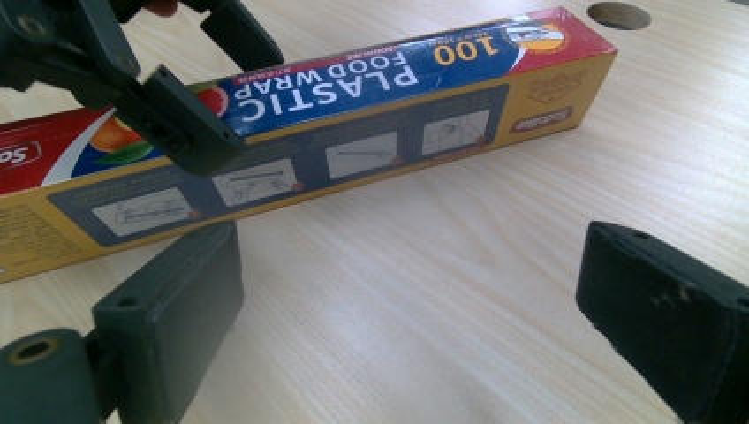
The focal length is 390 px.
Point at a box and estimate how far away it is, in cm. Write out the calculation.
Pixel: (350, 119)
Edges: (281, 65), (316, 195)
Size in pixels = √((316 - 281)² + (195 - 65)²) = 135 px
True size ≈ 6.6 cm
Depth = focal length × true size / size in pixels = 390 × 6.6 / 135 = 19.1 cm
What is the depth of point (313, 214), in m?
0.20
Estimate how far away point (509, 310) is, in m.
0.17
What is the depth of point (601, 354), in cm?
15.3
